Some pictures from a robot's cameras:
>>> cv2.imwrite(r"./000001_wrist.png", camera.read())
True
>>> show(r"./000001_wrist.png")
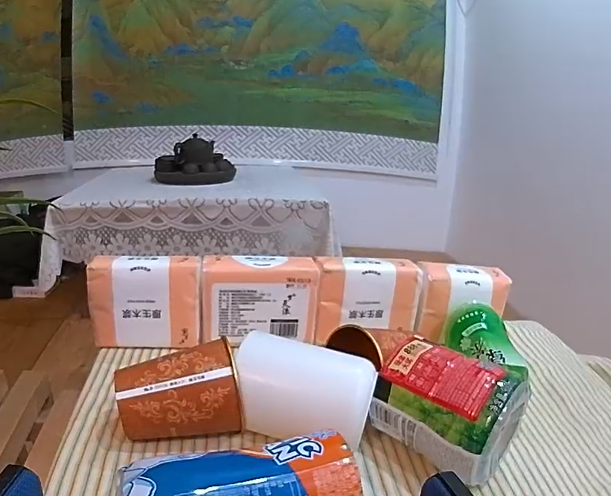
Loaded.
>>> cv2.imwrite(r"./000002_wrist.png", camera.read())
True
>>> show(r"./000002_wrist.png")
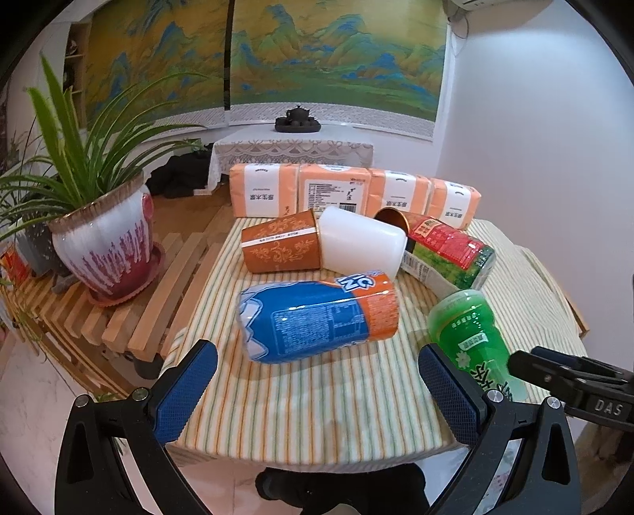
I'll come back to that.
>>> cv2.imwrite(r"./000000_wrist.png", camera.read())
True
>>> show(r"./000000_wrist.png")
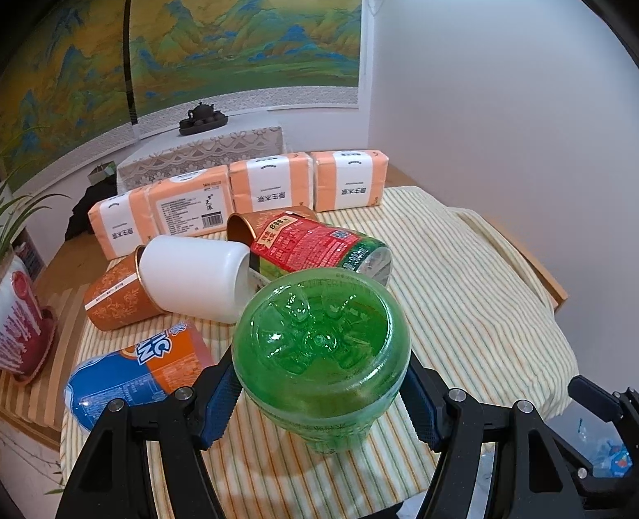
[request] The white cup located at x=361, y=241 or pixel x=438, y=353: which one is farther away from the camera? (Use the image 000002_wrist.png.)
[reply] Looks like the white cup located at x=361, y=241.
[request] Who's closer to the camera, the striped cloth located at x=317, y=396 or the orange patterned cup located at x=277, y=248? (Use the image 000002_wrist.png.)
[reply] The striped cloth, I think.
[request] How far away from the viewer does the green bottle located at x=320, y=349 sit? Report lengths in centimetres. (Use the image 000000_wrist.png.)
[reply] The depth is 7.8 centimeters.
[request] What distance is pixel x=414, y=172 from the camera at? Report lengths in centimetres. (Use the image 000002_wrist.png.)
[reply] About 172.6 centimeters from the camera.
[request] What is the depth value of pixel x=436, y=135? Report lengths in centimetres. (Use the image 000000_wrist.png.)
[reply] I'd say 105.5 centimeters.
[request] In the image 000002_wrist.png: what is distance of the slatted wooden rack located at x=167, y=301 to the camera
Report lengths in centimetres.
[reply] The depth is 28.0 centimeters.
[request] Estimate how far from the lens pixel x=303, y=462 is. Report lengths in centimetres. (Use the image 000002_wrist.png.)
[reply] About 13.9 centimeters.
